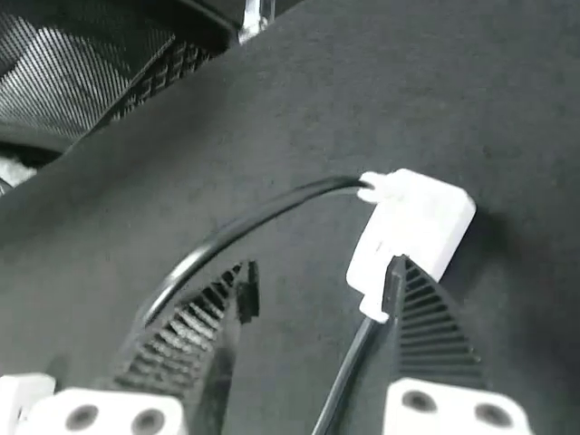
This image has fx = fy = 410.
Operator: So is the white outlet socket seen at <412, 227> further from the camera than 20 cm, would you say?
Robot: no
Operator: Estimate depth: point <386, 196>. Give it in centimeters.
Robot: I'd estimate 17 cm.
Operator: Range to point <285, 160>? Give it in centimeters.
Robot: Looks like 22 cm.
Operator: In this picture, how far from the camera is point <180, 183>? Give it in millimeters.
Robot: Estimated at 269 mm.
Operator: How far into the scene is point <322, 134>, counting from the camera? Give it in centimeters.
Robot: 21 cm from the camera.
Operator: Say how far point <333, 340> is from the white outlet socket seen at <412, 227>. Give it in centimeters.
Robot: Estimated: 6 cm.
